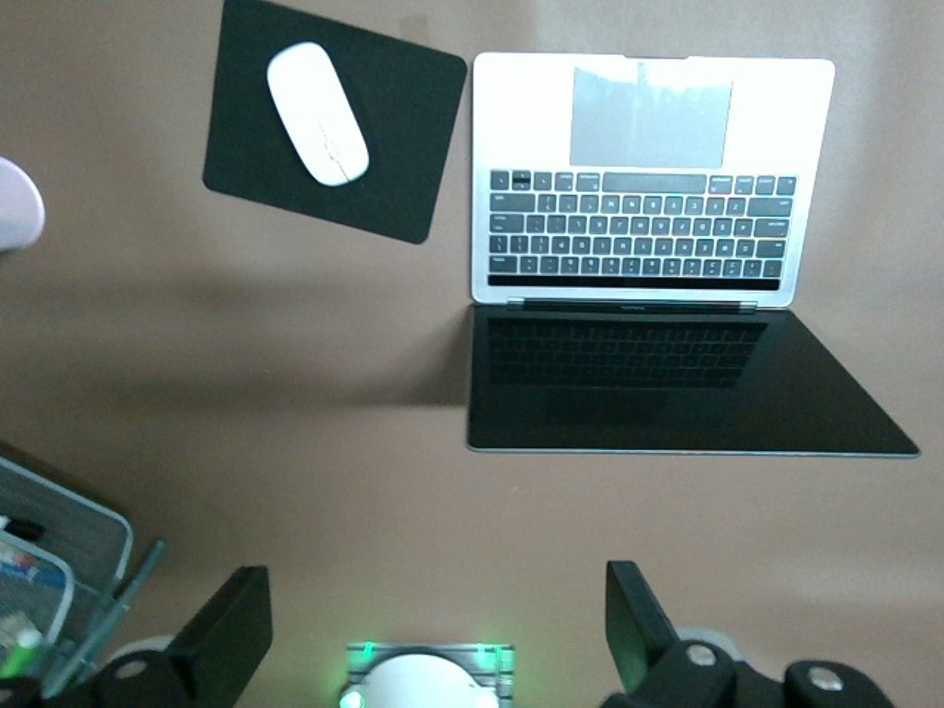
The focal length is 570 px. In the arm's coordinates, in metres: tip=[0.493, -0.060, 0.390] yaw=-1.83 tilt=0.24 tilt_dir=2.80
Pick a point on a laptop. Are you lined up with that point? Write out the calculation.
Laptop: pixel (643, 185)
Where the gripper would land: (473, 292)
Offset right in the image ≈ 0.153 m
Offset up in the image ≈ 0.093 m
Image right, in the arm's axes = (cos(yaw), sin(yaw)) = (cos(-1.83), sin(-1.83)) = (-0.256, -0.967)
Image up, in the arm's axes = (-sin(yaw), cos(yaw)) = (0.967, -0.256)
Move = offset right × image right + offset up × image up = 0.153 × (-0.256, -0.967) + 0.093 × (0.967, -0.256) = (0.051, -0.172) m
Goal = tip + move = (0.493, -0.060) + (0.051, -0.172) = (0.544, -0.232) m
Length of the move = √(0.051² + (-0.172)²) = 0.179 m
Lined up (within 0.02 m)? 0.179 ≥ 0.02, so no
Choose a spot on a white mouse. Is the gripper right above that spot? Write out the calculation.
White mouse: pixel (306, 89)
Where the gripper would land: (473, 292)
Offset right in the image ≈ -0.135 m
Offset up in the image ≈ 0.176 m
Image right, in the arm's axes = (cos(yaw), sin(yaw)) = (cos(-1.83), sin(-1.83)) = (-0.256, -0.967)
Image up, in the arm's axes = (-sin(yaw), cos(yaw)) = (0.967, -0.256)
Move = offset right × image right + offset up × image up = -0.135 × (-0.256, -0.967) + 0.176 × (0.967, -0.256) = (0.205, 0.085) m
Goal = tip + move = (0.493, -0.060) + (0.205, 0.085) = (0.698, 0.025) m
Length of the move = √(0.205² + 0.085²) = 0.222 m
Lined up (within 0.02 m)? 0.222 ≥ 0.02, so no
